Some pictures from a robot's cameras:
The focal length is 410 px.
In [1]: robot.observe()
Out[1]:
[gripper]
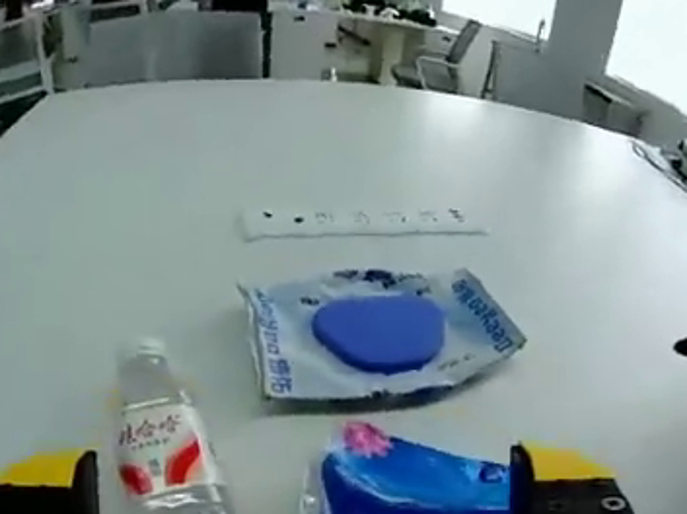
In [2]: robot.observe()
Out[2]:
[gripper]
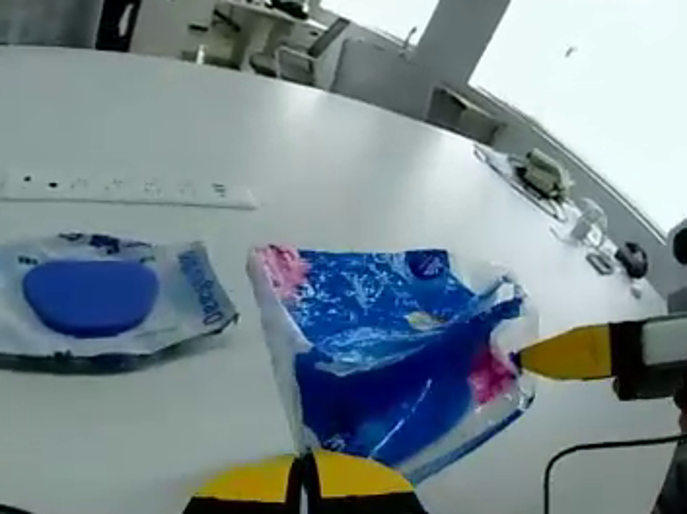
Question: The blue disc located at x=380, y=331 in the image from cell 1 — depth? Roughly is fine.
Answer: 312 mm.

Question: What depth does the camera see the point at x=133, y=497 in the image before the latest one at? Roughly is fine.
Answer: 150 mm.

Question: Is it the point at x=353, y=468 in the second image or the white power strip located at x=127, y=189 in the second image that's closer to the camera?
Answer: The point at x=353, y=468 in the second image.

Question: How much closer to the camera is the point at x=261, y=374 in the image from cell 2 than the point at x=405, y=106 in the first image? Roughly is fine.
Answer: 540 mm.

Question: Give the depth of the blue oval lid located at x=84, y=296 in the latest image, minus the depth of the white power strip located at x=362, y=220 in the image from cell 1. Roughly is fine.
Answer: -194 mm.

